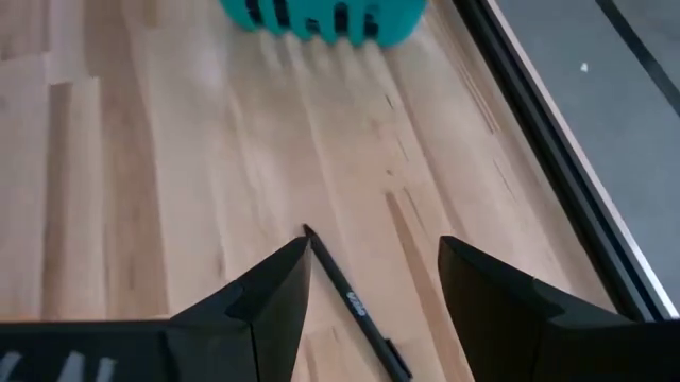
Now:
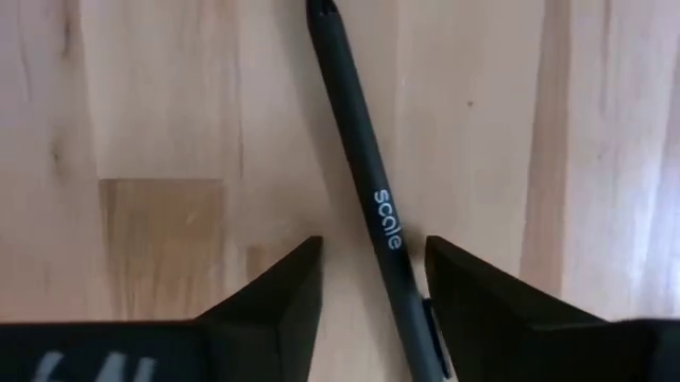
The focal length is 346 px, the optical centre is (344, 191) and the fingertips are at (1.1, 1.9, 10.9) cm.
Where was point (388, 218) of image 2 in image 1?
[356, 303]
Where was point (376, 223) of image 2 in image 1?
[350, 306]
